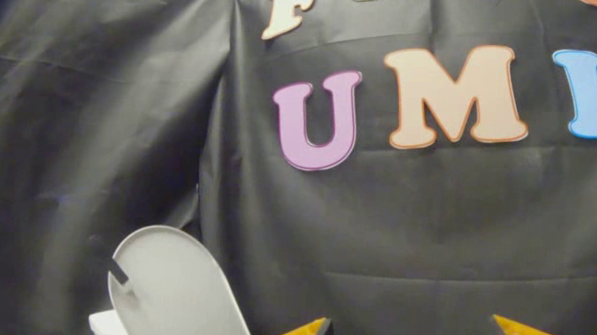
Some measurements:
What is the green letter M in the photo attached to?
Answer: The letter M is not green but a peach or tan colour, and it is attached to a black sheet.
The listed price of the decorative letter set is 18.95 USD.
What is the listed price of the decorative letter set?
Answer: The listed price of the decorative letter set is 18.95 USD.
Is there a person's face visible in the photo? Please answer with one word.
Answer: No
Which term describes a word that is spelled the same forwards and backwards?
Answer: A palindrome
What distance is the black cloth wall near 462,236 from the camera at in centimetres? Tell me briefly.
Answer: Somewhere near 50.5 centimeters.
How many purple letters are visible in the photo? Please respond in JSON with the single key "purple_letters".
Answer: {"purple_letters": 1}
